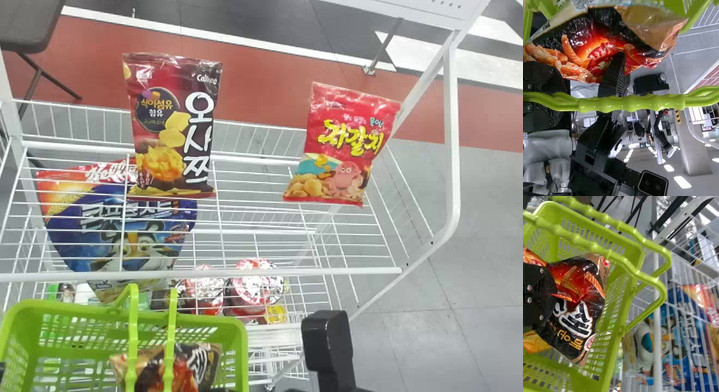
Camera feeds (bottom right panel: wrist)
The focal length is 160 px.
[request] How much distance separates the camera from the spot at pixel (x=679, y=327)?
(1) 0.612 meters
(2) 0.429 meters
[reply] 2
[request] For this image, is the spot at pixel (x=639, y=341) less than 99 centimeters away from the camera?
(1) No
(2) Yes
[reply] 2
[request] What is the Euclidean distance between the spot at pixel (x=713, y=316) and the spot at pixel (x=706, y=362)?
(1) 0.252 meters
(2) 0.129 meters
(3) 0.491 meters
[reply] 2
